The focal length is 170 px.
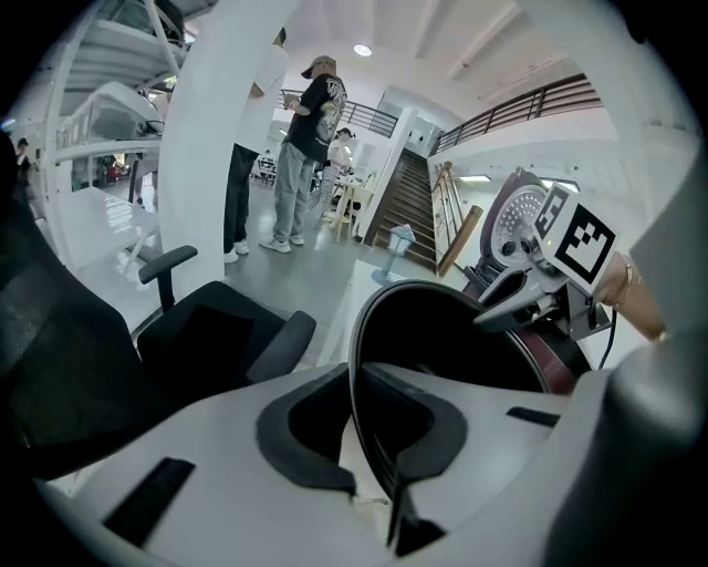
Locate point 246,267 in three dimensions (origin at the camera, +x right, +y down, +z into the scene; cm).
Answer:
(-78.2, -11.6, 108.9)

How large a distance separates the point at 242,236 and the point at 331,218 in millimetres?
1553

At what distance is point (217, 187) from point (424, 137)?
6.135 metres

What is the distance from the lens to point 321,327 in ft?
3.330

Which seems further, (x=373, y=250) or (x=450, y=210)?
(x=450, y=210)

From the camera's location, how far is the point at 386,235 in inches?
106.56

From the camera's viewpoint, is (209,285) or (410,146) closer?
(209,285)

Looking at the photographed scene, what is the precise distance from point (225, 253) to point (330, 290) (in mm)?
809

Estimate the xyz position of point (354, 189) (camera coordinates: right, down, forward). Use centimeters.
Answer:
(0.6, -132.2, 218.2)

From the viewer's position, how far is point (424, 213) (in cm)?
325.7

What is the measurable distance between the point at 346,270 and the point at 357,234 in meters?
1.003

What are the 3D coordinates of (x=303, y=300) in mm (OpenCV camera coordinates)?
(-347, 119, 1120)

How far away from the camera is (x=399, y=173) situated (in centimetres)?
200.4

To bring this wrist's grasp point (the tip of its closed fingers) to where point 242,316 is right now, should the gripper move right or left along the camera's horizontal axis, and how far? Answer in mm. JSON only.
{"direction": "left", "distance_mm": 454}

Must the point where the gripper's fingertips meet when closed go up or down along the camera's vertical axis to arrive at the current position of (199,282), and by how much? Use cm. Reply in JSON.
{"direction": "up", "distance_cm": 5.6}

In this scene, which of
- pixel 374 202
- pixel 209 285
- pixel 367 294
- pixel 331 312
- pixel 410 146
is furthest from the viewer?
pixel 410 146

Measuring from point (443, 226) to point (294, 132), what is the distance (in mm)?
2988

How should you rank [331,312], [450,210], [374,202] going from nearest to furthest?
[331,312] < [374,202] < [450,210]

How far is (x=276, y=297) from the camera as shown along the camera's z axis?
3.349 ft

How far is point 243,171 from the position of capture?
74.0 cm

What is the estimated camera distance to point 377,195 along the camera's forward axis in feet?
7.002

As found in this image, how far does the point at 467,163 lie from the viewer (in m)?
2.830

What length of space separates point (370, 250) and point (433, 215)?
206.6 cm

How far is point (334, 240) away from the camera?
7.096 feet

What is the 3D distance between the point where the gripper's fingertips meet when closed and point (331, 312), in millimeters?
1066

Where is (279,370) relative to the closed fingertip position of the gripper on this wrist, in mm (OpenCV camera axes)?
(-170, 135, 212)

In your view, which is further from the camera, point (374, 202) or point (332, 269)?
point (374, 202)
